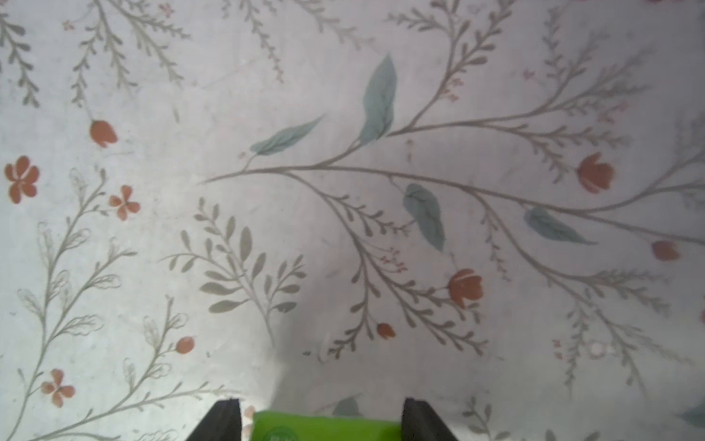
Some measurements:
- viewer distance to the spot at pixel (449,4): 0.12 m
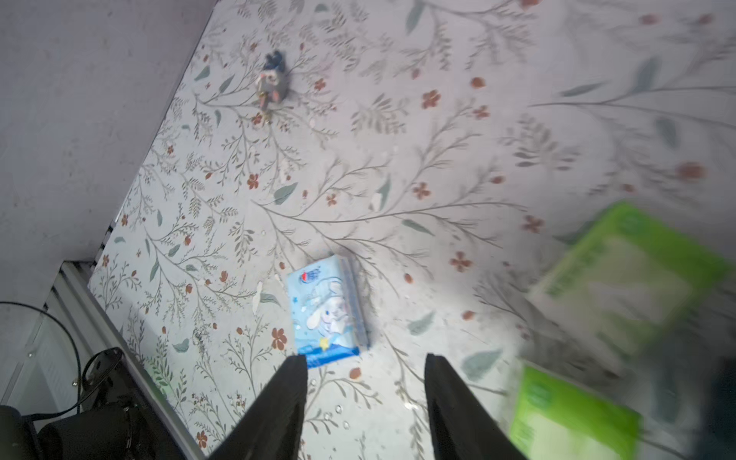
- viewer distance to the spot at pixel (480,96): 0.21 m
